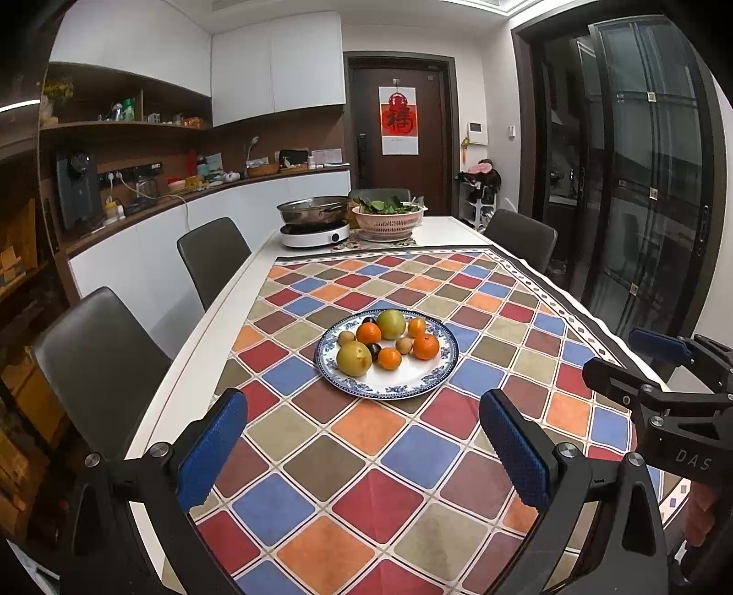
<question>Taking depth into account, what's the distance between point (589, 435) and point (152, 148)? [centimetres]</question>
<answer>approx 228.4 centimetres</answer>
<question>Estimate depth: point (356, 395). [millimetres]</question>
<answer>I'd say 348 millimetres.</answer>
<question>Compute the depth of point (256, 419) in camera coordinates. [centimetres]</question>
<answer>Maybe 33.0 centimetres.</answer>
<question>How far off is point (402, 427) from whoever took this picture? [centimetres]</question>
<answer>That's 31.4 centimetres.</answer>
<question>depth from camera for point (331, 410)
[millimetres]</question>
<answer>The depth is 343 millimetres.</answer>
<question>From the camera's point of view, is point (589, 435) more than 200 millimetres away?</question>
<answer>Yep</answer>
